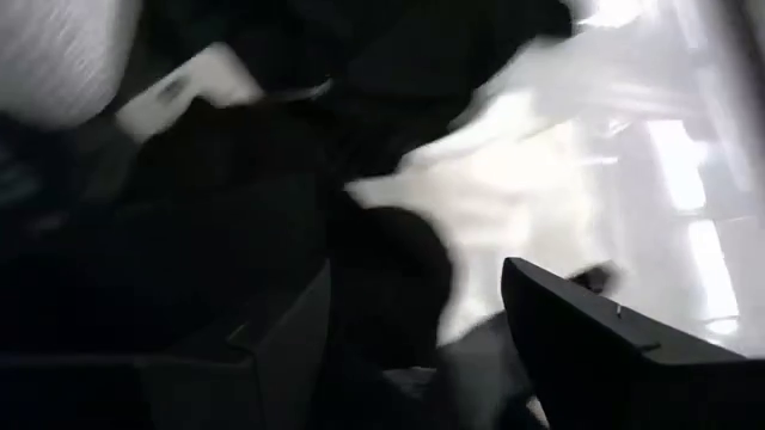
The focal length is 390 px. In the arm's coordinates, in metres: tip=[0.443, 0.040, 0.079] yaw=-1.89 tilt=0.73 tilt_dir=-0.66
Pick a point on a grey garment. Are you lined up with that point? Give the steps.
Grey garment: pixel (65, 36)
Where the gripper would land if lowered vertically: (356, 305)
Gap right in the image: about -0.108 m
Gap up in the image: about 0.073 m
Image right, in the arm's axes = (cos(yaw), sin(yaw)) = (cos(-1.89), sin(-1.89)) = (-0.314, -0.949)
Image up, in the arm's axes = (-sin(yaw), cos(yaw)) = (0.949, -0.314)
Move = gap right * image right + gap up * image up = -0.108 * (-0.314, -0.949) + 0.073 * (0.949, -0.314) = (0.103, 0.080) m
New position = tip + move = (0.443, 0.040) + (0.103, 0.080) = (0.546, 0.120) m
Length of the move = sqrt(0.103^2 + 0.080^2) = 0.130 m
Lined up (within 0.02 m)? 0.130 >= 0.02, so no
